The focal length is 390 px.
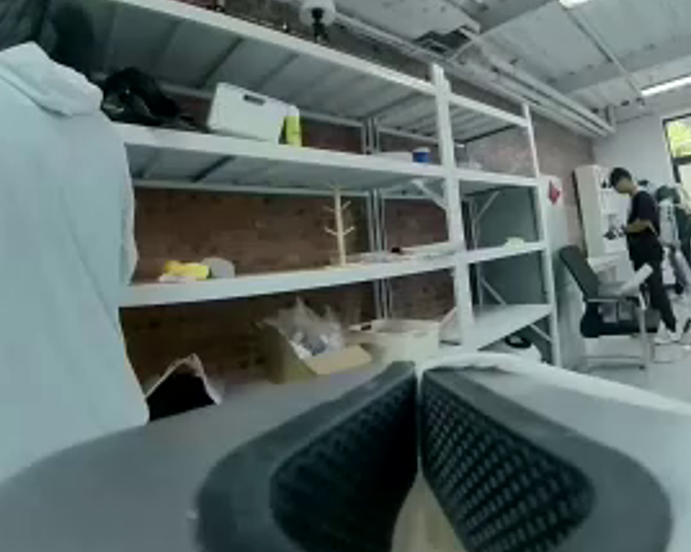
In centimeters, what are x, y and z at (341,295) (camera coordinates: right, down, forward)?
(-2.2, 10.5, 212.7)

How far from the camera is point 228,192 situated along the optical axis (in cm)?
173.6

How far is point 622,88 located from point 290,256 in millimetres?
4504

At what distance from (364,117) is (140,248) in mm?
1337

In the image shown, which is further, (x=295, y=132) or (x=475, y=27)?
(x=475, y=27)

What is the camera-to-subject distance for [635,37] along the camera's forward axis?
242.7 centimetres

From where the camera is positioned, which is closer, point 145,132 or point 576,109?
point 145,132

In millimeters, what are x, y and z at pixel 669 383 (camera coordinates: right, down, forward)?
(1989, 804, 2003)

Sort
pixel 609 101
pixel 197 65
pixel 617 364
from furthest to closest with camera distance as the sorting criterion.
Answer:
pixel 609 101
pixel 617 364
pixel 197 65

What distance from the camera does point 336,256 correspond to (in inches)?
82.91

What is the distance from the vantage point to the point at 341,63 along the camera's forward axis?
4.329 ft

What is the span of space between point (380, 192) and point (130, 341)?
1458 millimetres

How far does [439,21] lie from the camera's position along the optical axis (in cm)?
203.4

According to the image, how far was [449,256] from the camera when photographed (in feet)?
5.469

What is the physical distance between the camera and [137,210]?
151.2cm

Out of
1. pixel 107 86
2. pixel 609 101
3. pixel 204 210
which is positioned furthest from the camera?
pixel 609 101

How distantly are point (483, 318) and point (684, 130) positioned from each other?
4.460 metres

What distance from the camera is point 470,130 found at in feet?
7.685

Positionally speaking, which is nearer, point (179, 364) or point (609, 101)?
point (179, 364)

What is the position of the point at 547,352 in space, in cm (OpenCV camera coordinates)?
(130.6, 55.4, 239.4)

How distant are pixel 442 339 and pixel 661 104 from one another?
16.391 ft

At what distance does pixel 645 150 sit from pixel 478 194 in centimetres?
373.6

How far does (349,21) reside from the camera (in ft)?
6.354
